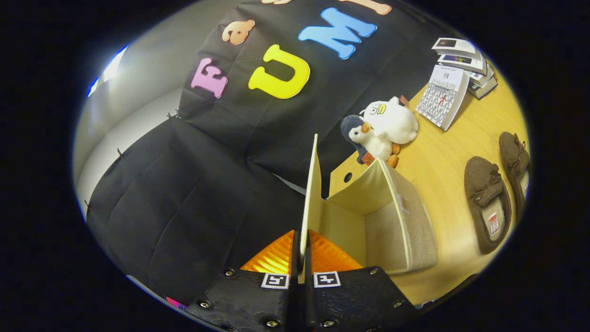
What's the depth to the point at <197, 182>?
0.657 m
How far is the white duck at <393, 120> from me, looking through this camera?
0.386 m
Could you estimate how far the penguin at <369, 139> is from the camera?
0.425 m
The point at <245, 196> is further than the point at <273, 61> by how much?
0.209 m
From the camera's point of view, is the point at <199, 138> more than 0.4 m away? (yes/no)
Yes
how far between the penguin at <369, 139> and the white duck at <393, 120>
0.110 m
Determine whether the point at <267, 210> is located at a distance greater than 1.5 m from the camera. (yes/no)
No
